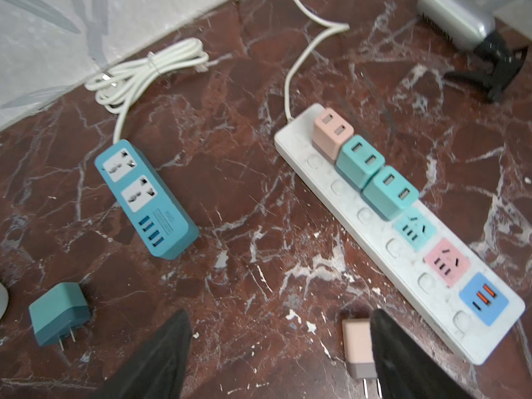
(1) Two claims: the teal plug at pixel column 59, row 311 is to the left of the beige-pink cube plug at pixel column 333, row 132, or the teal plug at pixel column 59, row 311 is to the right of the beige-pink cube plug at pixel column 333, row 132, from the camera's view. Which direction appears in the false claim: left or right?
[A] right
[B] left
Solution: [A] right
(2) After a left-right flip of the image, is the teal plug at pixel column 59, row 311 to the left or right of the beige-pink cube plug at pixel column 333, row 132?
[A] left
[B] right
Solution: [B] right
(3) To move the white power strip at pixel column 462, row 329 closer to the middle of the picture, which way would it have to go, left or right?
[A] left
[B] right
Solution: [A] left
